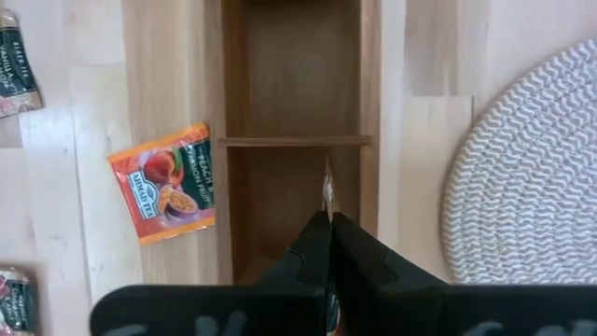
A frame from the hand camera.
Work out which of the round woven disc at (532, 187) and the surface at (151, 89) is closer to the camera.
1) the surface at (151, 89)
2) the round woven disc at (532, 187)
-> 2
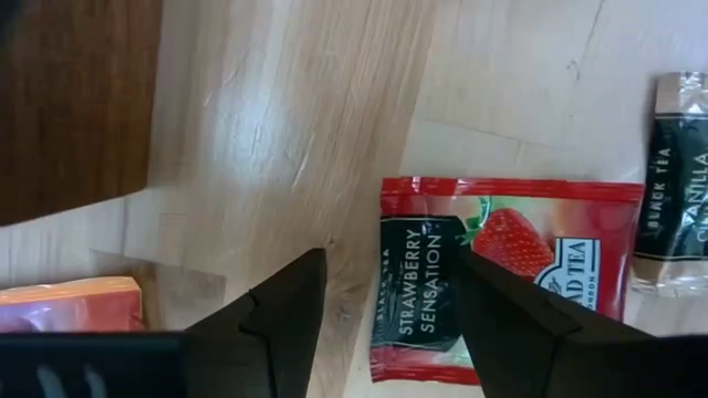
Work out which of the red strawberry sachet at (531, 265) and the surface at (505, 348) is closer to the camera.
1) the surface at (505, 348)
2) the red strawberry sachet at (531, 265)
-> 1
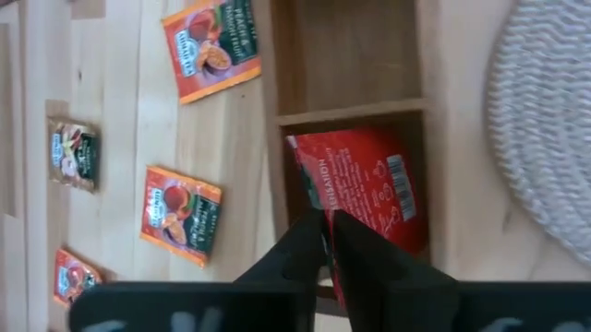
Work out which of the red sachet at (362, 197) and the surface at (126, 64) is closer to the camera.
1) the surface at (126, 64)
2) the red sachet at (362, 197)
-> 2
